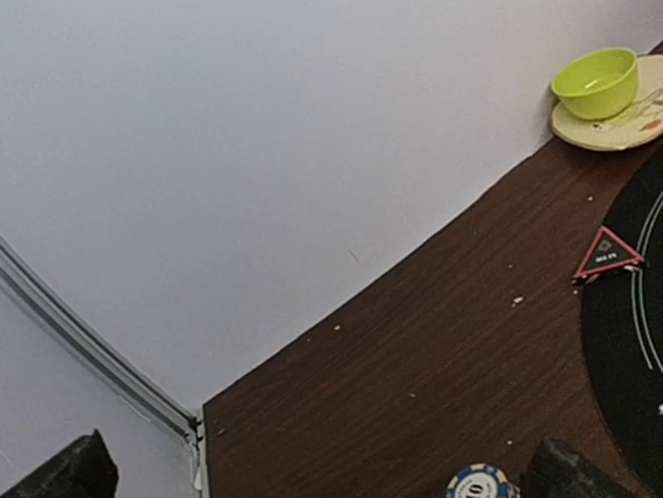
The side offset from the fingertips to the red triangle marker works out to 249 millimeters to the right.
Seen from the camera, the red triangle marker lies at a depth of 377 millimeters.
